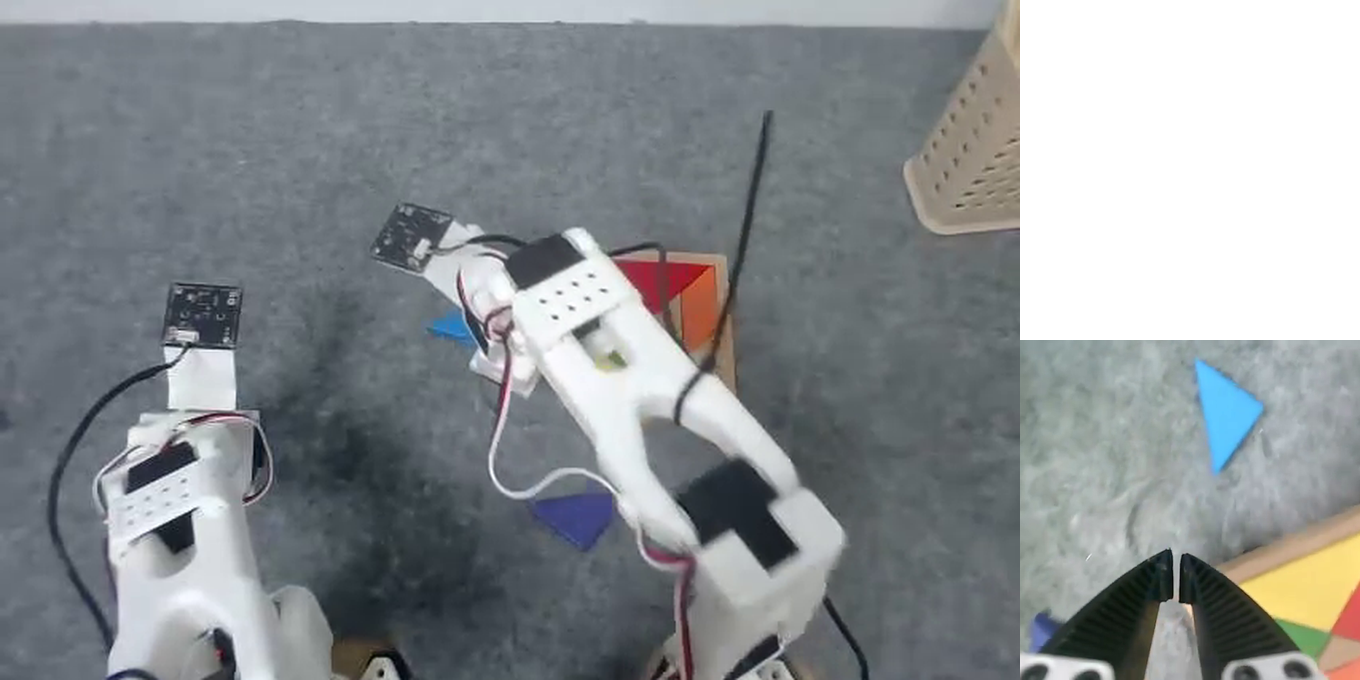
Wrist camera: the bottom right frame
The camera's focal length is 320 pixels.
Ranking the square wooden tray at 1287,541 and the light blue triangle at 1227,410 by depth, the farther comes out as the square wooden tray.
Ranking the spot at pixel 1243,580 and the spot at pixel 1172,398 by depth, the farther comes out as the spot at pixel 1243,580.
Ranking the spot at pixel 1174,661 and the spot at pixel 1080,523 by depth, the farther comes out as the spot at pixel 1174,661.
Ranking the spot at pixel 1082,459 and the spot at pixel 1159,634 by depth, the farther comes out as the spot at pixel 1159,634.
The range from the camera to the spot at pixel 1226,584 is 108 millimeters.
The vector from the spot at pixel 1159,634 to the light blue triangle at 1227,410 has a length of 124 millimeters.
